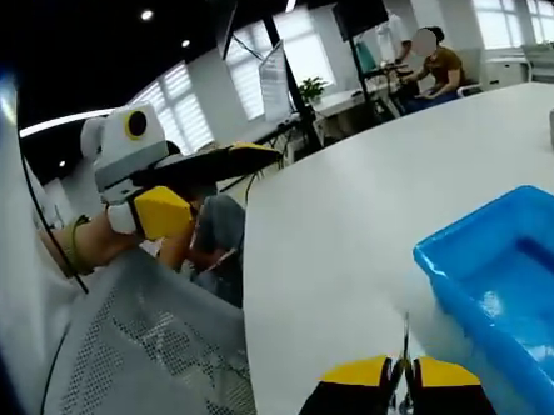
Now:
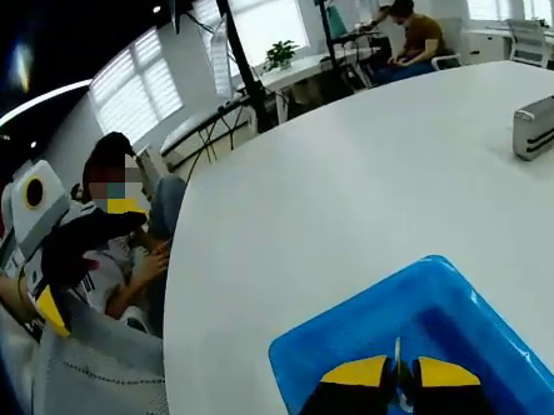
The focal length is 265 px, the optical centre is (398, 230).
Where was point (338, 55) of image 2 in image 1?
[369, 89]
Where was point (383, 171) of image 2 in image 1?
[451, 165]
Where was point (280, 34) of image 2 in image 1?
[309, 71]
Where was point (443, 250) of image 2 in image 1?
hidden
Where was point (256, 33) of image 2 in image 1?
hidden
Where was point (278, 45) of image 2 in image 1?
[307, 82]
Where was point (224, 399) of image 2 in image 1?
[329, 343]
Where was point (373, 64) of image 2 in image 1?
[401, 97]
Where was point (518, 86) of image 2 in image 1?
[544, 101]
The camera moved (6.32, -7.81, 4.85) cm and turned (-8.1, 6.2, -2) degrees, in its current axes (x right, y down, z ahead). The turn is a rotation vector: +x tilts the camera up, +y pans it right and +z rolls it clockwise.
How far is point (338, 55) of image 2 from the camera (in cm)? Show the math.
Match in image 1: (369, 89)
Lens distortion: too large to triangulate
Estimated depth ≈ 169.9 cm
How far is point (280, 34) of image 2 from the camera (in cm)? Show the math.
Match in image 1: (309, 71)
Lens distortion: too large to triangulate
Estimated depth ≈ 280.6 cm
